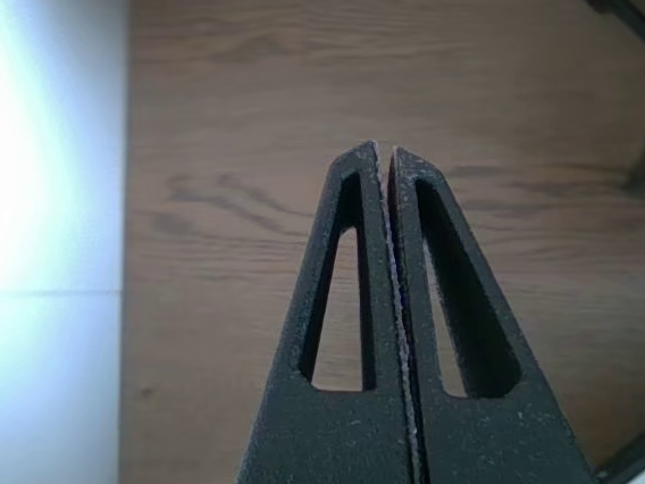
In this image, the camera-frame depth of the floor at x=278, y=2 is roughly 35 in.
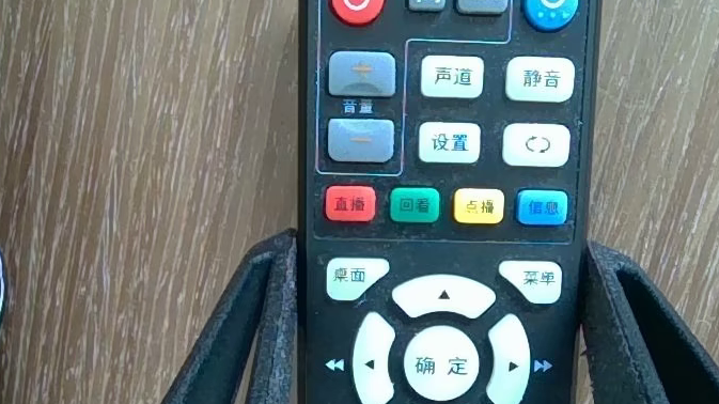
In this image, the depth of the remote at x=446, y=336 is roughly 4 in.
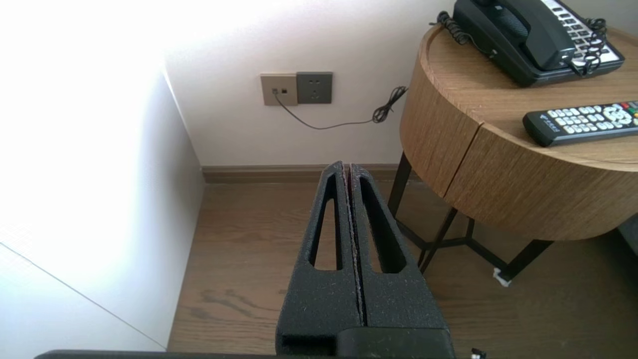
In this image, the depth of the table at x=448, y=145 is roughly 18 in.
